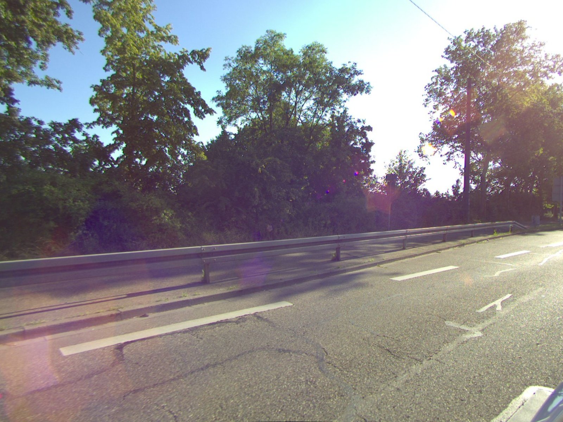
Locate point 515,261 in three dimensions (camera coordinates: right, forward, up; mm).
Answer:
(6646, 9679, -1387)

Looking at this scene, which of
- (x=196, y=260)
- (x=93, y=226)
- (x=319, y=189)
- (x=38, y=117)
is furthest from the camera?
(x=319, y=189)

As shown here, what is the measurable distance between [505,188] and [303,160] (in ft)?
142

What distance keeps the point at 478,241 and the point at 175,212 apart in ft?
42.5

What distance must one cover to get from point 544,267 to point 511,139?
82.0ft

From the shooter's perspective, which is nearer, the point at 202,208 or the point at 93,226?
the point at 93,226

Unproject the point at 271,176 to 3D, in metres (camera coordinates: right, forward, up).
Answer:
(-0.34, 12.68, 1.22)

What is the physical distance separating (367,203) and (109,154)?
1203cm

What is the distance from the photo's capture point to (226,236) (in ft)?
35.9

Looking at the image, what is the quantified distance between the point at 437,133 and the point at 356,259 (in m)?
27.5

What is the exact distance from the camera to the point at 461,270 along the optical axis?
825 centimetres

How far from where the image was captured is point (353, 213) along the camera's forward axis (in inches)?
636

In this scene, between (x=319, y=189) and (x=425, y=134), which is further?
(x=425, y=134)

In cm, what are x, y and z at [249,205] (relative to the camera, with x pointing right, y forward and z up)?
(-109, 1225, 19)

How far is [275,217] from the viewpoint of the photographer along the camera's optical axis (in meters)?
12.6

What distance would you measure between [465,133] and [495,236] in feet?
45.5

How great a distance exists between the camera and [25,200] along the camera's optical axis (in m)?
8.31

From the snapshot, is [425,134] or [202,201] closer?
[202,201]

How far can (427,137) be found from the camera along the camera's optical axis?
3271 centimetres

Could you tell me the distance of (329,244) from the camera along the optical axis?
28.3ft

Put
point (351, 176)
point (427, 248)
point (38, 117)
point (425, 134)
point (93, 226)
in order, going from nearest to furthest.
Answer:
point (93, 226), point (38, 117), point (427, 248), point (351, 176), point (425, 134)

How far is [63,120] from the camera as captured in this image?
983 cm

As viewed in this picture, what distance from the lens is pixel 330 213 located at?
48.8ft
